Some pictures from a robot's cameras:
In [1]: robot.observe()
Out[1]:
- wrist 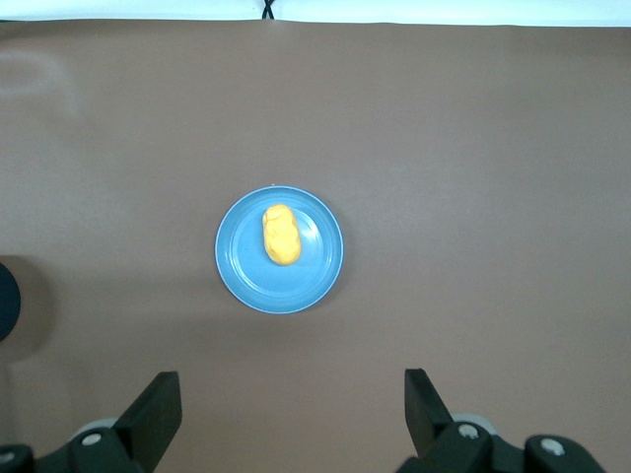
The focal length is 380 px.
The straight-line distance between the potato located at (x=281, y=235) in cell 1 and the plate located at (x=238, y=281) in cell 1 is 107 mm.
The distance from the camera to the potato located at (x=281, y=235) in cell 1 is 567 mm.
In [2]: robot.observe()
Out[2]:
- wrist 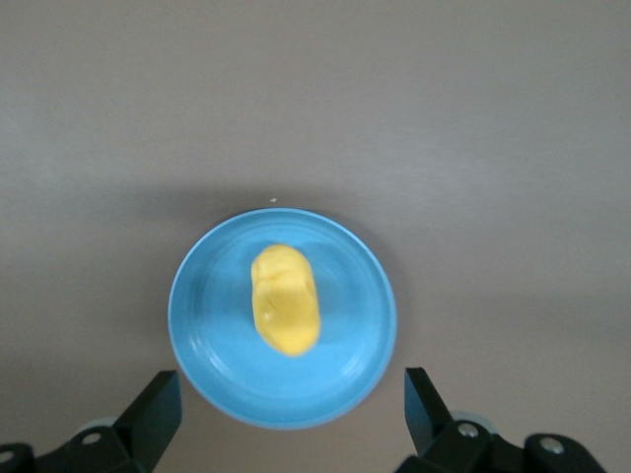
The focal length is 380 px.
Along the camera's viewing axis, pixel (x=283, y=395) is 356 mm out.
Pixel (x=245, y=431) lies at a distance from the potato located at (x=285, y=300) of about 160 mm.
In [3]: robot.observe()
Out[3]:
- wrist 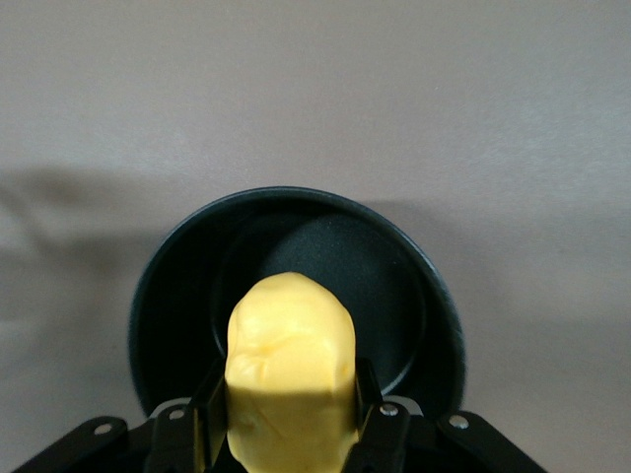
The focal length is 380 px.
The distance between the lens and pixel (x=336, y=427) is 132 mm.
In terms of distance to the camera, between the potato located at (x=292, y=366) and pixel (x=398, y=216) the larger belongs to pixel (x=398, y=216).
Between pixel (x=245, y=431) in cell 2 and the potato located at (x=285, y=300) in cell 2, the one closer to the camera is the potato located at (x=285, y=300) in cell 2.
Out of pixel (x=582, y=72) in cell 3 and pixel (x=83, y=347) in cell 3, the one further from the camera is pixel (x=83, y=347) in cell 3.
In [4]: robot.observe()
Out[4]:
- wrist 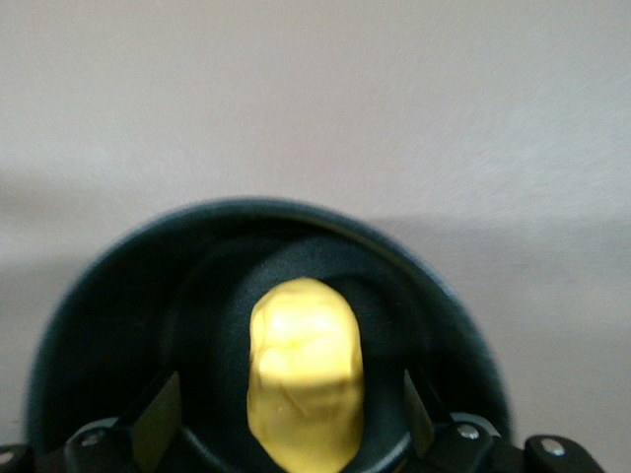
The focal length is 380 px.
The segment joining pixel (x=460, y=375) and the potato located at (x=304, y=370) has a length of 65 mm.
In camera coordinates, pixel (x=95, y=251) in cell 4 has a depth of 221 mm.
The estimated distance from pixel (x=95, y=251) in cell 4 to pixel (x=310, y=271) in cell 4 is 130 mm.
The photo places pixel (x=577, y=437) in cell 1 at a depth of 611 mm.
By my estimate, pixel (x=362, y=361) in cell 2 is 348 mm from the camera.
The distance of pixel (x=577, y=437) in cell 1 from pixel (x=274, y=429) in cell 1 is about 489 mm.
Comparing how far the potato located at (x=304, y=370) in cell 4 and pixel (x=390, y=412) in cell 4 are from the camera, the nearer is the potato located at (x=304, y=370) in cell 4.
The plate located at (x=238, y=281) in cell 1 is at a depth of 603 mm.
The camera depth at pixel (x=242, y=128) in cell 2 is 337 mm.
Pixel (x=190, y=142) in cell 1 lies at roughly 615 mm from the camera.
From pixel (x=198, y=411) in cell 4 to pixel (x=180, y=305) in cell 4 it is 56 mm.
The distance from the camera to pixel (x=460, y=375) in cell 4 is 157 mm.
